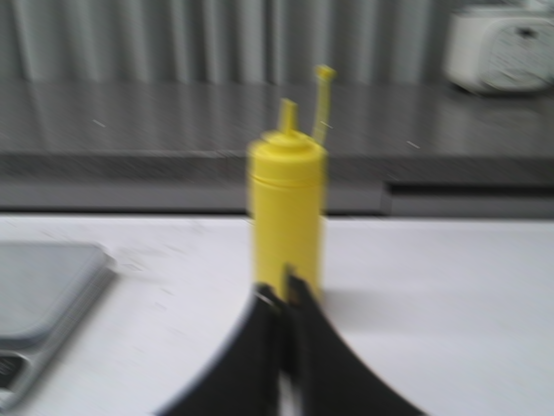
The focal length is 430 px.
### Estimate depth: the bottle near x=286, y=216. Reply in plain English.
Its depth is about 336 mm.

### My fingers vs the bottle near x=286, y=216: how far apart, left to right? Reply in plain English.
Probably 5 mm right.

